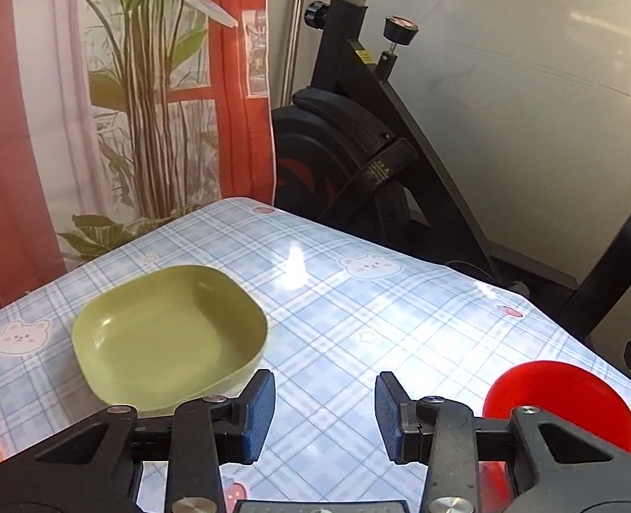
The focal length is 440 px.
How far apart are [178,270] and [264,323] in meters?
0.111

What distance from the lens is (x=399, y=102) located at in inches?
27.32

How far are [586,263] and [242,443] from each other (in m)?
0.921

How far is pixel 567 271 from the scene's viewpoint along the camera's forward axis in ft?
2.724

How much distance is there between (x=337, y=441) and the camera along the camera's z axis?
275 mm

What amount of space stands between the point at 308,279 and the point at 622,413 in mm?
302

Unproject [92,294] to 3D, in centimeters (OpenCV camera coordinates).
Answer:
(-22.6, 3.7, 40.1)

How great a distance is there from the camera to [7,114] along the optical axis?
1.401ft

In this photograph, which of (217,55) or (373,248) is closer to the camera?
(373,248)

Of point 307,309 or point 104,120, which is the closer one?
point 307,309

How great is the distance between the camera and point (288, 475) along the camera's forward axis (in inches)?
9.94

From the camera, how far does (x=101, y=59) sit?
1.610ft

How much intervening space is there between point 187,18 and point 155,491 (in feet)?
1.935

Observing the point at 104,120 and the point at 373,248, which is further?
the point at 104,120

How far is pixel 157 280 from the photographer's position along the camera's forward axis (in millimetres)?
377

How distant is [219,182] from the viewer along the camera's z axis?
2.354 feet

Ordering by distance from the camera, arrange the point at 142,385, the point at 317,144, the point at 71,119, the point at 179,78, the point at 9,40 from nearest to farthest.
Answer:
the point at 142,385 → the point at 9,40 → the point at 71,119 → the point at 179,78 → the point at 317,144

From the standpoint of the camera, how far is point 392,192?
0.752m

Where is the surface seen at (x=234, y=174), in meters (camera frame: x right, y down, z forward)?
(-0.138, -0.140, 0.726)

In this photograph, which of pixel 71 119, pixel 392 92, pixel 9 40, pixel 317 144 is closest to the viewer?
pixel 9 40

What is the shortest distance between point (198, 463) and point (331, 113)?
75.8 centimetres

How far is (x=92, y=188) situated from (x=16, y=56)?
22.9 cm

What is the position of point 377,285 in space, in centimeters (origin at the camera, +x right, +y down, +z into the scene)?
(6.0, 2.8, 41.6)
